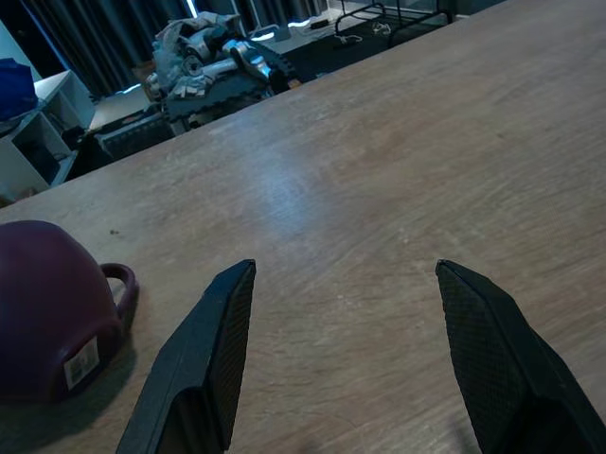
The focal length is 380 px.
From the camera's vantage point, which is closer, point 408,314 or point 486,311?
point 486,311

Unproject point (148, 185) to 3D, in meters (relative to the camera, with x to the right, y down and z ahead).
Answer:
(-0.149, -0.037, 0.371)

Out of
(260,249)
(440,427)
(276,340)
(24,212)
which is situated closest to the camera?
(440,427)

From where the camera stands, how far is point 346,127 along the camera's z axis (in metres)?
0.345

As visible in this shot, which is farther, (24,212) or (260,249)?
(24,212)

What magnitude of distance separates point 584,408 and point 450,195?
0.569 feet

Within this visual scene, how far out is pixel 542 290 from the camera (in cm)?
16.4

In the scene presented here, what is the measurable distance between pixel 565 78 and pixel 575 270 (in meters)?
0.204

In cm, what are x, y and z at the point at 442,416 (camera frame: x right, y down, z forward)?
(5.0, 6.9, 13.9)

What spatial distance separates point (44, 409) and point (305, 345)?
0.135 meters

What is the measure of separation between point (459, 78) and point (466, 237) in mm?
218

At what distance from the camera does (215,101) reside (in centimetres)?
139.2

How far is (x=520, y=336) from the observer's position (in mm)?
74

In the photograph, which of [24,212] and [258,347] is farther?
[24,212]

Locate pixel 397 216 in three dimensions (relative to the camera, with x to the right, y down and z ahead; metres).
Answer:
(0.055, -0.005, 0.228)

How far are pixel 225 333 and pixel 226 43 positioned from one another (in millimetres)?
1697

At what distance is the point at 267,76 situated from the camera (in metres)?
1.333

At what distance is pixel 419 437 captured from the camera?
0.135 m

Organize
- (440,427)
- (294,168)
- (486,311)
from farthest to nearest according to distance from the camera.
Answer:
(294,168), (440,427), (486,311)

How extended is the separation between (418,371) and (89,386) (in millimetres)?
162

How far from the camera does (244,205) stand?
287mm

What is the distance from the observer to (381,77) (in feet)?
1.374

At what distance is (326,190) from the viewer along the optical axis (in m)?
0.271
